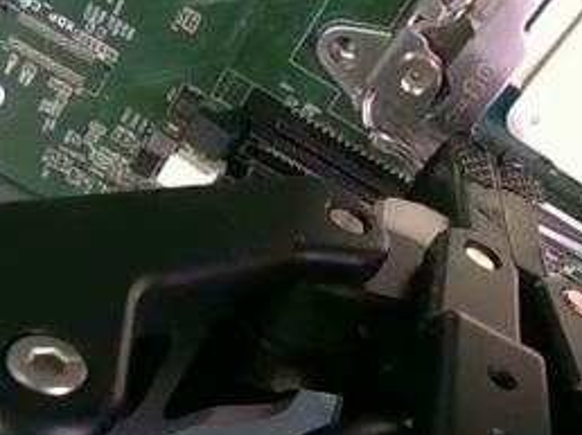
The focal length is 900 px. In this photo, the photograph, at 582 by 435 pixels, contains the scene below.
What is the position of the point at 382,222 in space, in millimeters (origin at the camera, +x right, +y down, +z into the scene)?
(13, 1, 125)

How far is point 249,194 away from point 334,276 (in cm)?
1.4

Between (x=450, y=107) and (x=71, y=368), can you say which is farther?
(x=450, y=107)

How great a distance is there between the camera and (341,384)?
11.1 centimetres

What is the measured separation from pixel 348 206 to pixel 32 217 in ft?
0.135

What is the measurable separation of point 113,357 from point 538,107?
3.85 inches

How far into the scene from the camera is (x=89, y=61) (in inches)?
6.72

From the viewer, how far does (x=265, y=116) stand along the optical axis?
0.166 meters

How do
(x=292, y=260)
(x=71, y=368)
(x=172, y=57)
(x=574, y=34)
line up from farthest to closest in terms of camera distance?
(x=172, y=57) → (x=574, y=34) → (x=292, y=260) → (x=71, y=368)

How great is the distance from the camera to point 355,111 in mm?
166

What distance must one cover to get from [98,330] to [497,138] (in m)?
0.098

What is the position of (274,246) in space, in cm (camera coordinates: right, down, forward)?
(-0.2, 0.3, 10.0)

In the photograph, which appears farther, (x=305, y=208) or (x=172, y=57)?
(x=172, y=57)

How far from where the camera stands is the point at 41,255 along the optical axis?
3.32 inches

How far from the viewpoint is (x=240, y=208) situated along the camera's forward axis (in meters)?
0.104

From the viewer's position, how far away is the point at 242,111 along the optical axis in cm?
16.0

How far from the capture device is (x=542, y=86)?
148mm

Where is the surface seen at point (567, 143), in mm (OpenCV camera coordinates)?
(48, -13, 153)

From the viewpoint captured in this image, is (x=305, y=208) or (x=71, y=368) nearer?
(x=71, y=368)

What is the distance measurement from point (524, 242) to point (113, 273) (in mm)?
72

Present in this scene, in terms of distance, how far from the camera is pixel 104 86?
0.567ft

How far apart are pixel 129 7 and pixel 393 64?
0.048 metres

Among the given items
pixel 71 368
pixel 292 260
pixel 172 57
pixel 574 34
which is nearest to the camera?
pixel 71 368
